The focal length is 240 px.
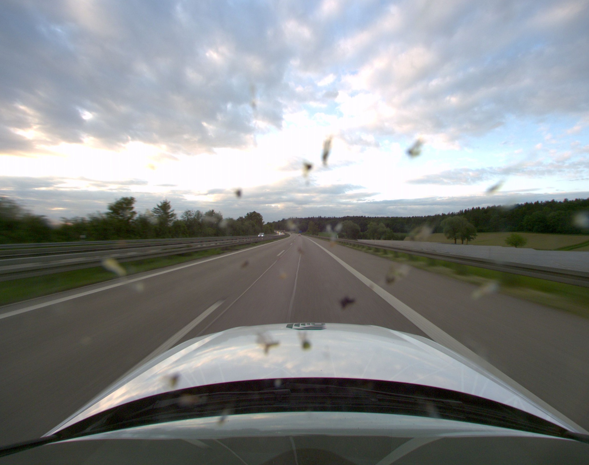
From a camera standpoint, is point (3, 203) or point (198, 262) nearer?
point (198, 262)

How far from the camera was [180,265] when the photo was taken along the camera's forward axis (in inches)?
463

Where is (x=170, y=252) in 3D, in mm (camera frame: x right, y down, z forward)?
(-7039, 1128, 13897)

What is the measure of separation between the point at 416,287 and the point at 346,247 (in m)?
18.2

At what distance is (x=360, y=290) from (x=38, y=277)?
955cm

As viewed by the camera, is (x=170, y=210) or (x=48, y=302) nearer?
(x=48, y=302)

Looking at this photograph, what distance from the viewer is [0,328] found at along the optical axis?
4088mm

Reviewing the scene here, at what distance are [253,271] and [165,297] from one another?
420cm

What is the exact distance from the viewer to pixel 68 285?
24.0 ft

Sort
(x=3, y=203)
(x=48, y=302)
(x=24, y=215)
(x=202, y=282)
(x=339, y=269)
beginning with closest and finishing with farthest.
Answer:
(x=48, y=302) → (x=202, y=282) → (x=339, y=269) → (x=3, y=203) → (x=24, y=215)

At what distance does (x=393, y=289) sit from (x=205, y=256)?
1369 cm

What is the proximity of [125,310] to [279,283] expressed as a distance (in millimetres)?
3745

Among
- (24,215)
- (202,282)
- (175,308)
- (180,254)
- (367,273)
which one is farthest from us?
(24,215)

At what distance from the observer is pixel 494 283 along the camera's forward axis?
6.43 meters

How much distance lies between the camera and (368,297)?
5.49 meters

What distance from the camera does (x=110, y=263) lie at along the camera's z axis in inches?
381

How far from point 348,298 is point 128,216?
4263 centimetres

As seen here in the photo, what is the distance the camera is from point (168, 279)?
8.08 meters

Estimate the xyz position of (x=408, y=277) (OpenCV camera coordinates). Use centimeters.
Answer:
(380, 148, 782)

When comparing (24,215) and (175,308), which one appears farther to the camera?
(24,215)

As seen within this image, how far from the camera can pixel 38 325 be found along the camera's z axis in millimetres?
4189

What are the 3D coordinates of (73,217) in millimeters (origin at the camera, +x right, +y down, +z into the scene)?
(-26807, -1821, 30127)

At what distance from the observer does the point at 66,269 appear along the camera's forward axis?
7.91 metres
